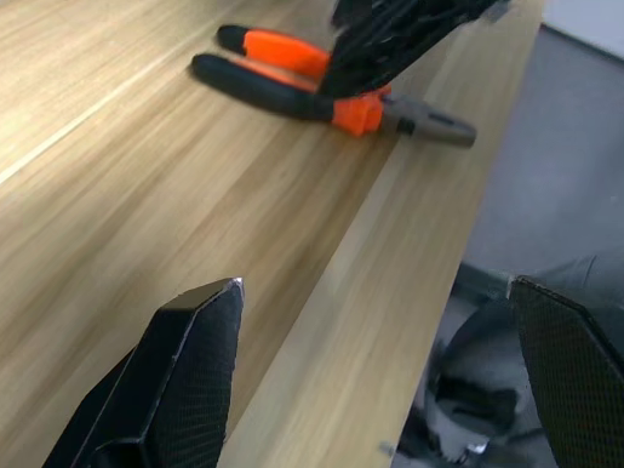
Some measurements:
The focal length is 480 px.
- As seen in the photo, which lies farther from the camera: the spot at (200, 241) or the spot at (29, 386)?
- The spot at (200, 241)
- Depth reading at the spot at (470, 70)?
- 32.0 cm
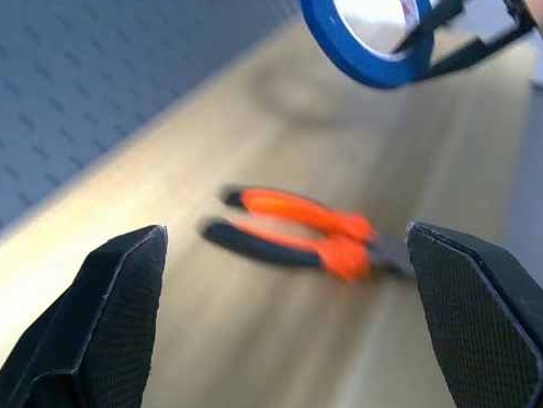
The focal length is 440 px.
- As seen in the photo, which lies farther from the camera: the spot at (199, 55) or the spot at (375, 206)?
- The spot at (199, 55)
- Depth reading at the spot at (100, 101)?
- 32.2 cm
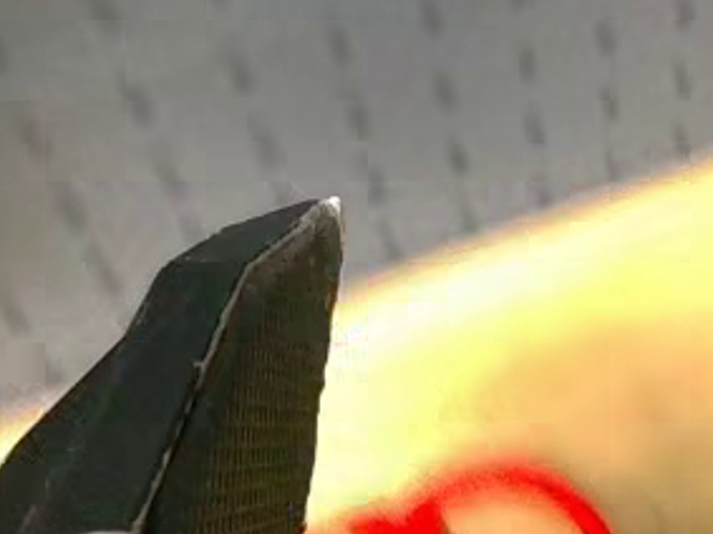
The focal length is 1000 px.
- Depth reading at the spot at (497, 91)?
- 28.1 cm
